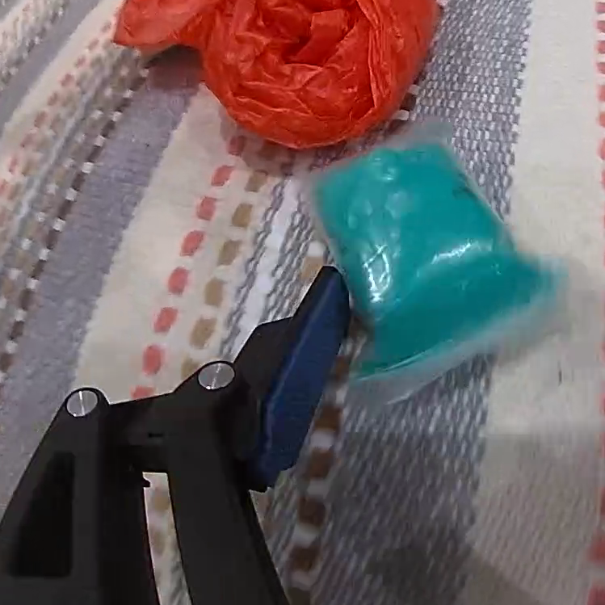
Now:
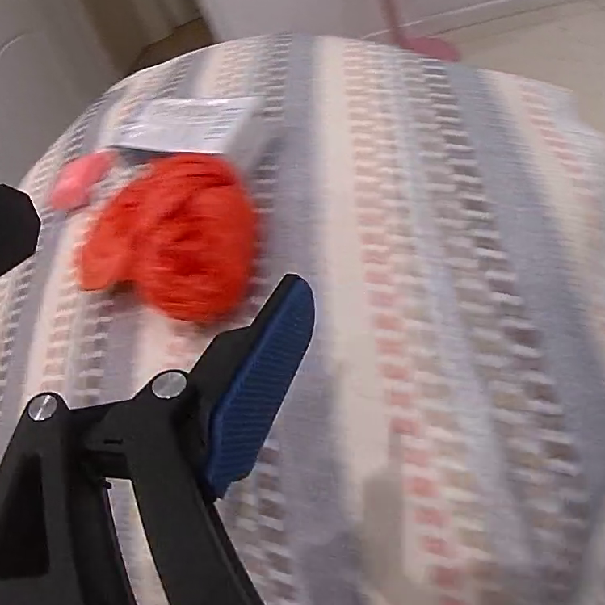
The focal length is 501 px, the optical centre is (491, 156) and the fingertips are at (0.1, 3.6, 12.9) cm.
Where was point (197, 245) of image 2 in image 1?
[332, 23]
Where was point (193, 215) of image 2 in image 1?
out of view
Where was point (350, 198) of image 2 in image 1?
[572, 46]
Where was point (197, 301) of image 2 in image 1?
[295, 110]
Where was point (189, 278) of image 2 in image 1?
[297, 69]
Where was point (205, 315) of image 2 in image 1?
[298, 137]
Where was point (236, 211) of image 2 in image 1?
out of view
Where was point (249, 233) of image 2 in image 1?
[421, 34]
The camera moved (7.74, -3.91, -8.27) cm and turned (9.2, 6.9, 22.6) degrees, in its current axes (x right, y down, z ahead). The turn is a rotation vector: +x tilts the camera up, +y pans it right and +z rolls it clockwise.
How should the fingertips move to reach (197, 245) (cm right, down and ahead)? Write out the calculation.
Same point in image 1: (332, 23)
Lens distortion: too large to triangulate
Depth ~ 21.9 cm
Right of the camera ~ -14.9 cm
Down from the camera ~ 4.5 cm
From the fingertips = (right, down, depth) - fingertips = (-14.9, 4.5, 21.9) - (0.1, 3.6, 12.9) = (-15.0, 0.9, 9.0) cm
Between the fingers? no
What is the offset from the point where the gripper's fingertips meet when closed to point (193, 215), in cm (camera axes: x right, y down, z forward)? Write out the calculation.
Same point in image 1: out of view, so can't triangulate
Depth ~ 22.9 cm
Right of the camera ~ -15.7 cm
Down from the camera ~ 3.1 cm
From the fingertips = (right, down, depth) - fingertips = (-15.7, 3.1, 22.9) - (0.1, 3.6, 12.9) = (-15.8, -0.5, 10.0) cm
Between the fingers? no
